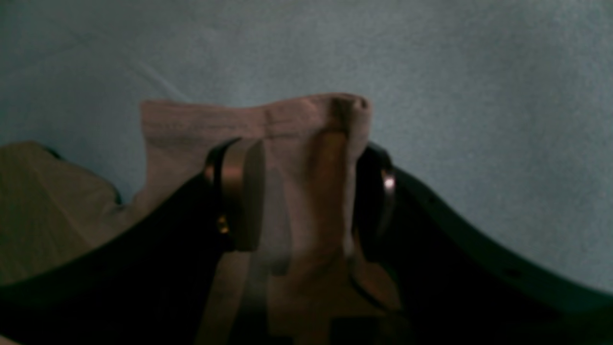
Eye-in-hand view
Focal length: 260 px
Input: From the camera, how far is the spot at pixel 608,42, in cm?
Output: The depth is 10.2 cm.
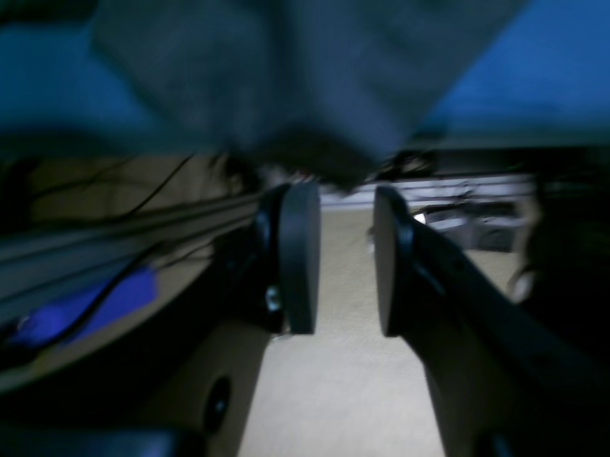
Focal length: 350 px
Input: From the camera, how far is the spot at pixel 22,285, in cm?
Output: The depth is 31.5 cm.
